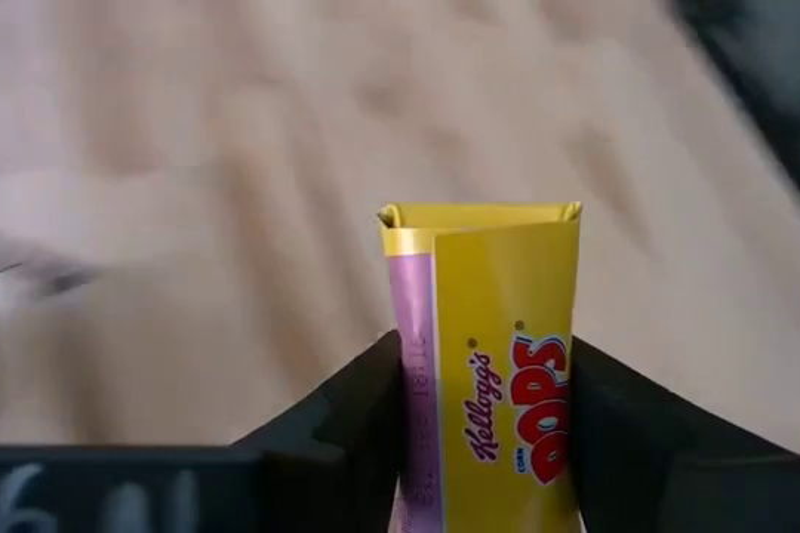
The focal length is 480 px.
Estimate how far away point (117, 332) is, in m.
0.348
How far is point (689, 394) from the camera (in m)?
0.323
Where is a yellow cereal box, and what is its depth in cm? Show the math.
Pixel: (482, 258)
Opposite edges: (405, 367), (569, 367)
Size in pixels = 569 - 405 = 164 px
Real size ~ 2.8 cm
Distance from the camera = focal length * real size / size in pixels = 480 * 2.8 / 164 = 8.2 cm
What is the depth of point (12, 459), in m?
0.034
